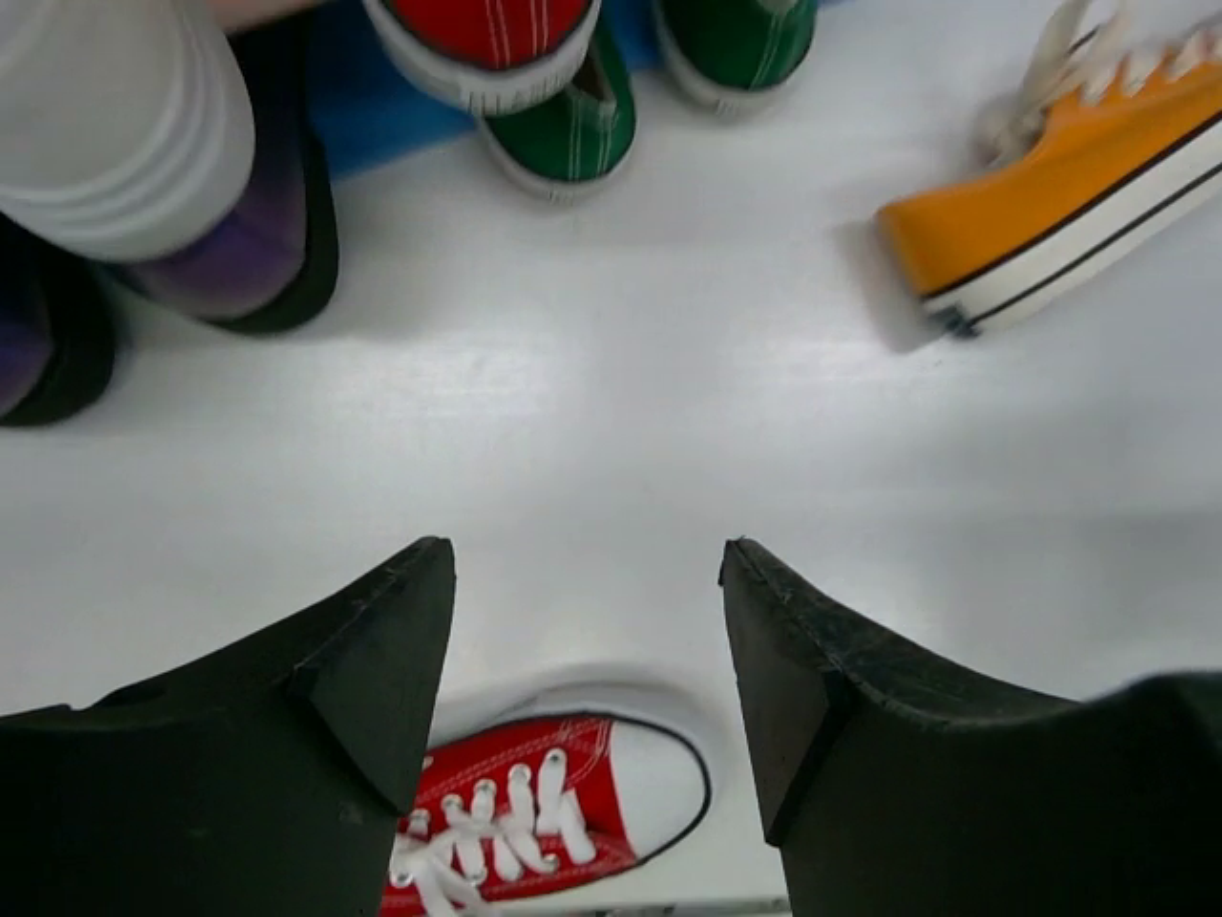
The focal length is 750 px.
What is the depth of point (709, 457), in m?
0.366
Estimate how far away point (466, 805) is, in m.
0.322
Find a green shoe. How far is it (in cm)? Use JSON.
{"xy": [732, 52], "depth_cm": 30.0}
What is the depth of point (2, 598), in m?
0.348
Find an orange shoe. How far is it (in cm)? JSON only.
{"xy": [1104, 148], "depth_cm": 30.8}
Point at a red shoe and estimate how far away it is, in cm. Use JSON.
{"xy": [485, 56], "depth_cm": 18.3}
